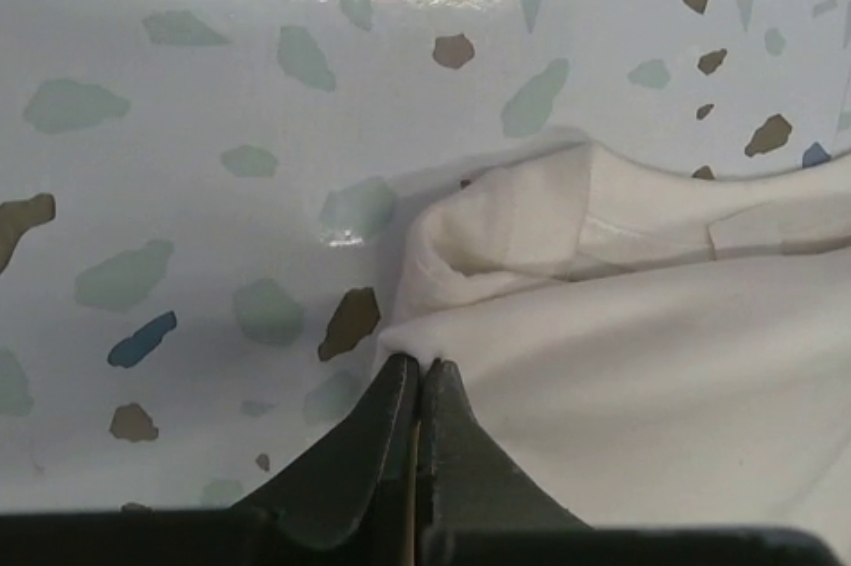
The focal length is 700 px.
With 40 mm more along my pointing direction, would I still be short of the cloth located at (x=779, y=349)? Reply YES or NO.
NO.
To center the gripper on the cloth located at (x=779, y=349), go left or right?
right
